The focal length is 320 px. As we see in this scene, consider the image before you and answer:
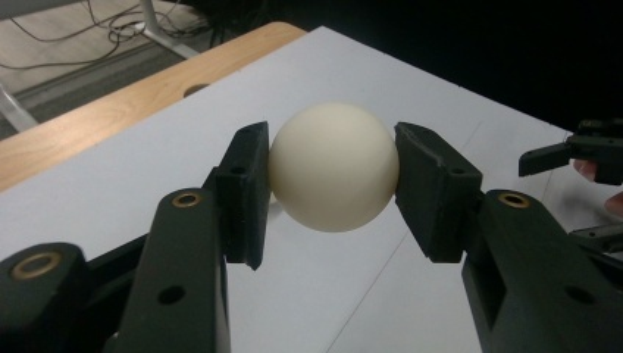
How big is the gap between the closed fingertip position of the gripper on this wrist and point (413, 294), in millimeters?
192

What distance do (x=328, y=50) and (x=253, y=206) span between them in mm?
465

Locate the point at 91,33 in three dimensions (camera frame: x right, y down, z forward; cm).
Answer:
(-124.9, -81.6, 179.9)

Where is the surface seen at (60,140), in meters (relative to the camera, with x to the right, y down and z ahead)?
(-0.283, -0.041, 0.357)

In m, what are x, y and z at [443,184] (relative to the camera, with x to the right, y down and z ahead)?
(0.034, 0.002, 0.082)

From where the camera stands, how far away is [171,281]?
0.054 m

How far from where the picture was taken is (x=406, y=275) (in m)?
0.264

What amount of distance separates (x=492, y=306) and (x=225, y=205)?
6.7 cm

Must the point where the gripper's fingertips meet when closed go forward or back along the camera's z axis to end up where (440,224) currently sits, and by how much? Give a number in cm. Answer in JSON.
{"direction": "back", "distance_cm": 2.2}

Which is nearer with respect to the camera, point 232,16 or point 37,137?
point 37,137

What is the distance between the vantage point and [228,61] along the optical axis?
0.496 meters

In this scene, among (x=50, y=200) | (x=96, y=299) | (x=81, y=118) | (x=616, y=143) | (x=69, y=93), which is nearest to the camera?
(x=96, y=299)

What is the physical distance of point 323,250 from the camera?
0.271 metres

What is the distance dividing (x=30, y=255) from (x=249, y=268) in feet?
0.663

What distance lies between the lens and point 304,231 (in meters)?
0.281

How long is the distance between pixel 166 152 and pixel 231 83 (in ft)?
0.460

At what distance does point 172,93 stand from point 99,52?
65.31 inches

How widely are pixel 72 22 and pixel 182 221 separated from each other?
242.5 centimetres

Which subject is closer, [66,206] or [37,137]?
[66,206]

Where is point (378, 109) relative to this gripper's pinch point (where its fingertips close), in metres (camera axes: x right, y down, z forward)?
(0.082, -0.082, 0.303)

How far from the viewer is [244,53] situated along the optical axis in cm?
51.5

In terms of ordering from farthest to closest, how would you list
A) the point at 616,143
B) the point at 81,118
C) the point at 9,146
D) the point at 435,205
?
the point at 81,118, the point at 9,146, the point at 616,143, the point at 435,205

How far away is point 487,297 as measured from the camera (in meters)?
0.072

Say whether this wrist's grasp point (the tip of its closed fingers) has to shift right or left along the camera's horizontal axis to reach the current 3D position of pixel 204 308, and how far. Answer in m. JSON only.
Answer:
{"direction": "left", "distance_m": 0.021}

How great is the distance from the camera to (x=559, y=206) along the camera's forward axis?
12.95 inches

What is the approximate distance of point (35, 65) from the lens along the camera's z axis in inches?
61.14

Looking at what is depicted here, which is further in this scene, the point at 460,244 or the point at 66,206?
the point at 66,206
